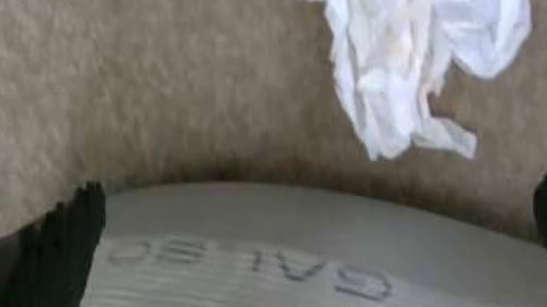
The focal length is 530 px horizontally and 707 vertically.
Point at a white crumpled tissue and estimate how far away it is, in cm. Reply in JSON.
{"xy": [421, 52], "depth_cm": 21.4}
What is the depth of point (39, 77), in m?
0.300
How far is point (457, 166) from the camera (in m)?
0.254
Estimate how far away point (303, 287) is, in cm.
20.1
